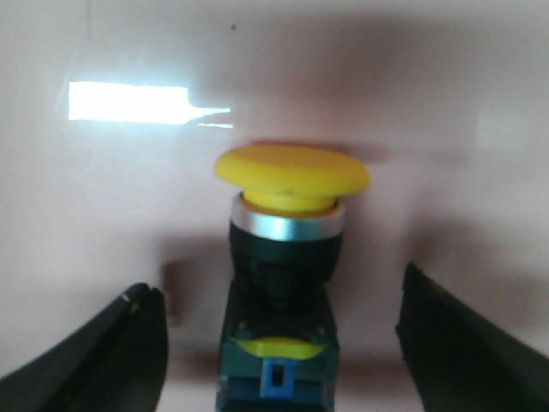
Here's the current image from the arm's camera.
the surface at (212, 314) distance from the surface at (169, 170) (millimeters): 50
the surface at (409, 130) z distance from camera (millimeters): 129
camera-to-surface at (212, 314) distance (millimeters): 140
the surface at (278, 202) camera depth (millimeters): 96
distance camera to the surface at (169, 170) (millimeters): 129
range to the surface at (454, 39) (millimeters): 123
the surface at (81, 291) camera distance (millimeters): 137
